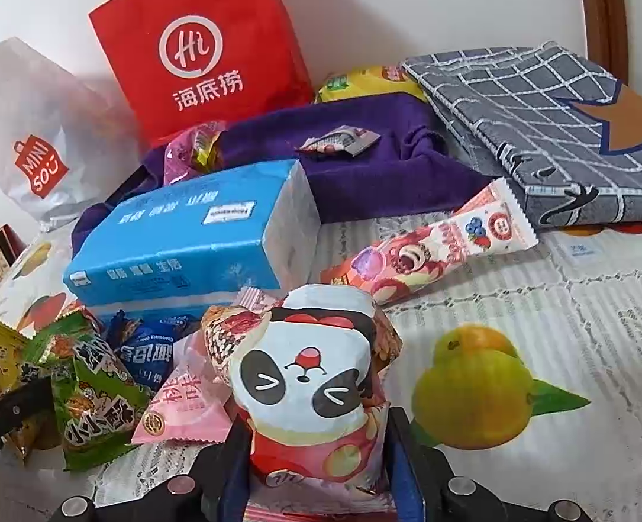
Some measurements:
**Tell me the distance from the viewpoint to the point at (x=149, y=259).
[A] 178 millimeters [B] 126 millimeters [C] 90 millimeters [D] 64 millimeters**
A

**Which is farther out, the point at (x=379, y=40) or the point at (x=532, y=398)?
[A] the point at (x=379, y=40) [B] the point at (x=532, y=398)**
A

**Compare the depth of the point at (x=164, y=409) and the point at (x=258, y=137); which is closer to the camera?
[A] the point at (x=258, y=137) [B] the point at (x=164, y=409)**
B

**I need the actual distance from the point at (x=379, y=40) to the point at (x=557, y=287), not the on-screen one.
[A] 744 millimeters [B] 2023 millimeters [C] 451 millimeters [D] 1227 millimeters**
C

**The point at (x=557, y=287) is how far from the camera?
[A] 165 millimeters [B] 263 millimeters**
A

**Range to the point at (x=239, y=215)?
[A] 393 millimeters [B] 177 millimeters [C] 119 millimeters [D] 263 millimeters**
B

